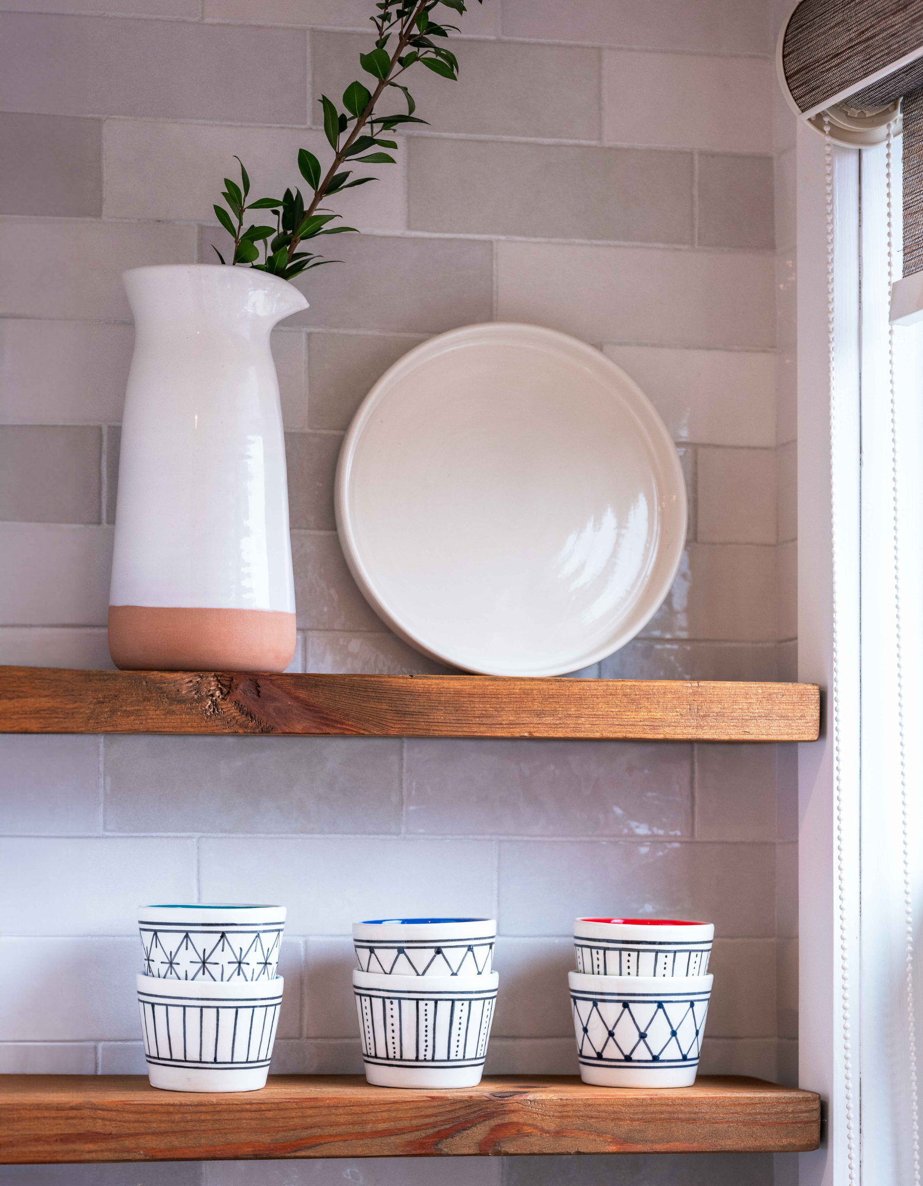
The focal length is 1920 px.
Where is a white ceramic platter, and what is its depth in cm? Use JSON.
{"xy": [511, 501], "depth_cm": 137.9}
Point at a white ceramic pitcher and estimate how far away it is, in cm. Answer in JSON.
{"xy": [201, 478], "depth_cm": 124.2}
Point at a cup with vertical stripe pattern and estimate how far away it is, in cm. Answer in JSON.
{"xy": [209, 1032], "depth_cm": 119.7}
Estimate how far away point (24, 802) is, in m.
1.319
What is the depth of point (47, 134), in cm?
136.3
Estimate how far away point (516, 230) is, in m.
1.407
